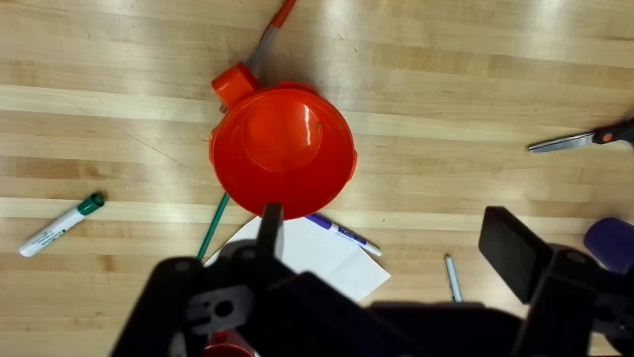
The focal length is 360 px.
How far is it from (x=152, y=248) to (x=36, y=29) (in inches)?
10.61

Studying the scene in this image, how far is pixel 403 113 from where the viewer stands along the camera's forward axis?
437 mm

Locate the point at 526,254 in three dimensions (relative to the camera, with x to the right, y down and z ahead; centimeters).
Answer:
(7.3, 2.6, 12.7)

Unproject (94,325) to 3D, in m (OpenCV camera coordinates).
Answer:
(-0.315, 0.207, 0.513)

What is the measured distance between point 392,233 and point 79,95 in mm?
410

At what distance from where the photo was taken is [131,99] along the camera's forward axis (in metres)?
0.39

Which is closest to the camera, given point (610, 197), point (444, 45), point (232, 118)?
point (232, 118)

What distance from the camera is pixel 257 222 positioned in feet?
1.53

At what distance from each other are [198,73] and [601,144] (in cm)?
50.7

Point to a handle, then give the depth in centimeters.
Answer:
(236, 84), 33.3 centimeters

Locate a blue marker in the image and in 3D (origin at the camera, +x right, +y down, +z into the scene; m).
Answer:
(344,233), at (0.036, 0.073, 0.484)

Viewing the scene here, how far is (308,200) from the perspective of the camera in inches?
15.77

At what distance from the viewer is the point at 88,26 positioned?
14.14 inches

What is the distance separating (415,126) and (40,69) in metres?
0.41

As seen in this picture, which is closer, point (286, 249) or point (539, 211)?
point (286, 249)

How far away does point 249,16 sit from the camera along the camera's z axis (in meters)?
0.37

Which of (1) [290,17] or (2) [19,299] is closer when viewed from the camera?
(1) [290,17]

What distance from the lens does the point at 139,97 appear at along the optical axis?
1.289 ft

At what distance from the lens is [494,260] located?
14.9 cm
